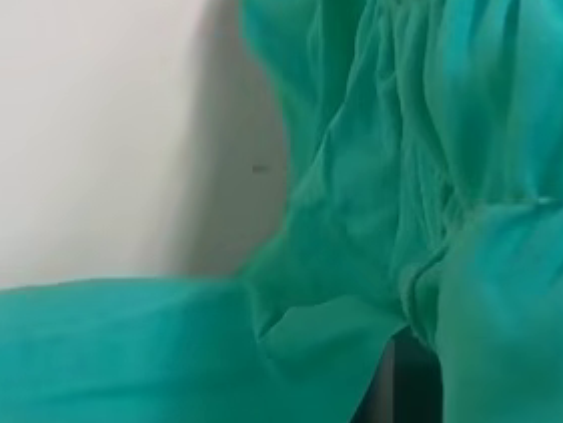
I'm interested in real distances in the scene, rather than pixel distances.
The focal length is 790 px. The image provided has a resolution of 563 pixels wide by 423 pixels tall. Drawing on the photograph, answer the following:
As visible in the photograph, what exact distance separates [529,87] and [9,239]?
218 millimetres

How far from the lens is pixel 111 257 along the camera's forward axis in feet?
0.84

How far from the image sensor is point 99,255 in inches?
10.09

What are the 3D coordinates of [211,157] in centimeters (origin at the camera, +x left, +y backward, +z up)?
(2.3, -28.4, 1.8)

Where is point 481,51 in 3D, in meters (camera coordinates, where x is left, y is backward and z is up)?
(-0.018, -0.070, 0.014)

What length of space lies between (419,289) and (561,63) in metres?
0.03

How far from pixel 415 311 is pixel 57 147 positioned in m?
0.22

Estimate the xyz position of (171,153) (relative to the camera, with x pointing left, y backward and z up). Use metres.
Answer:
(0.037, -0.283, 0.020)

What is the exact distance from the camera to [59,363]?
0.661 feet

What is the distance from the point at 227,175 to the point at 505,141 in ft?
0.71

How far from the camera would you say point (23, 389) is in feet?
0.66

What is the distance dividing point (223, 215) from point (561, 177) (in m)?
0.21

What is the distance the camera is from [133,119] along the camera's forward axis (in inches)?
11.42

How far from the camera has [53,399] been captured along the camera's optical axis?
198 millimetres

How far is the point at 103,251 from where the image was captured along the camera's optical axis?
0.26 meters

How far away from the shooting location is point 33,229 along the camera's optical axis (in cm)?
25.9

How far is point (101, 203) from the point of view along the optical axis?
10.55 inches
